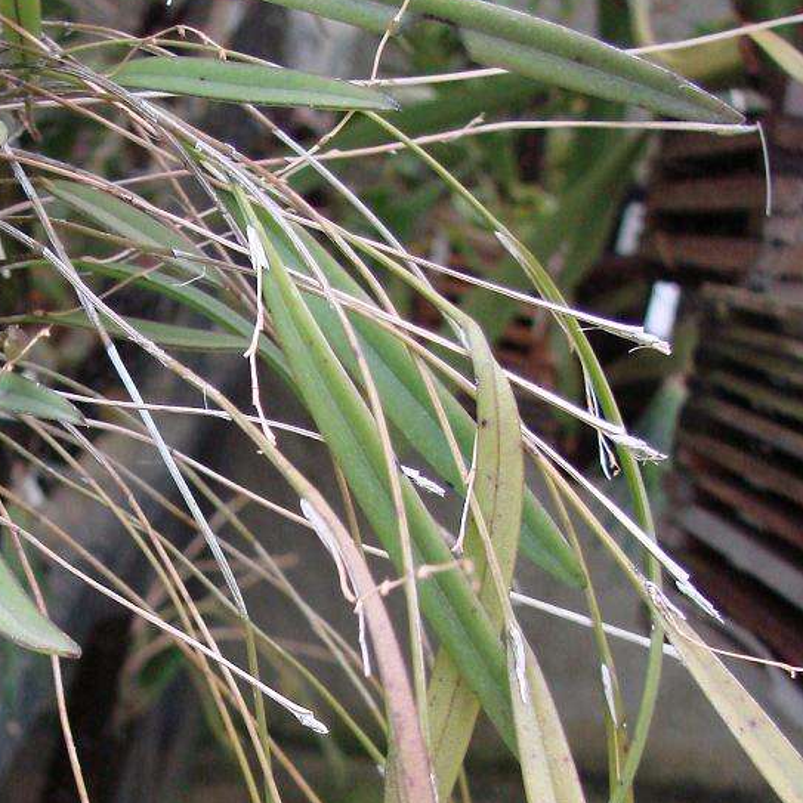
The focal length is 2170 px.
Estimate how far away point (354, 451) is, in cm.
44.0
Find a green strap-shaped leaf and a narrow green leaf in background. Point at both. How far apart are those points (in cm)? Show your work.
Green strap-shaped leaf: at (454, 9), depth ~ 48.9 cm
Narrow green leaf in background: at (247, 83), depth ~ 49.4 cm
Difference across the image ~ 4.9 cm
Depth difference = 49.4 - 48.9 = 0.5 cm
Distance = sqrt(difference across the image**2 + depth difference**2) = sqrt(4.9**2 + 0.5**2) = 4.9 cm
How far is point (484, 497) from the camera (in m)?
0.440
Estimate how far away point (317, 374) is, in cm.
44.4
